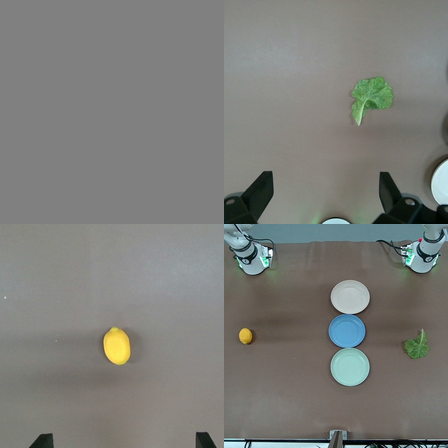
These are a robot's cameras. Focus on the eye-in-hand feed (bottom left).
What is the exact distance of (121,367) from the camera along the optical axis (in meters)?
0.614

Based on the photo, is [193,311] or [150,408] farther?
[150,408]

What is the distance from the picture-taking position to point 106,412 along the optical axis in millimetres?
639

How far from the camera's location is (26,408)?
2.189ft

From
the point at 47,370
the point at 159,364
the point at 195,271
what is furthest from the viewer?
the point at 47,370

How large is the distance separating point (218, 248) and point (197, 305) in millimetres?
138

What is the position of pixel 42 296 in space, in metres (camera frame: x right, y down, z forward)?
(-0.167, -0.096, 0.614)

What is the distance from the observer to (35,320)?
626mm

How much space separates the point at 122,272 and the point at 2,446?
1.898 ft

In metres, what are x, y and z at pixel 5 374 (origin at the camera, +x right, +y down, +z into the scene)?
(-0.274, 0.100, 0.659)

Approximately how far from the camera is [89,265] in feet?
1.924

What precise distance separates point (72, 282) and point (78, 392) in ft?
0.914

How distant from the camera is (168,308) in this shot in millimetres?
576

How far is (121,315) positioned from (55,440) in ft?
1.278

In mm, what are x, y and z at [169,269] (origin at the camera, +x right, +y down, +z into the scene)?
(135, -156, 562)

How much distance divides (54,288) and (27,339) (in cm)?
14.7

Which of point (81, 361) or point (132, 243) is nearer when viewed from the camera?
point (132, 243)

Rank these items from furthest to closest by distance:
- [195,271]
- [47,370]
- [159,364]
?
[47,370] → [159,364] → [195,271]

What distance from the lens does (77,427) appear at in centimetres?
65.6

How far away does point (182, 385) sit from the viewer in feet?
1.967

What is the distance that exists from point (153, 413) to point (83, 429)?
19.4 centimetres

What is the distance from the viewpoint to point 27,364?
2.123 ft

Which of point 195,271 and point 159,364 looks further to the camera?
point 159,364
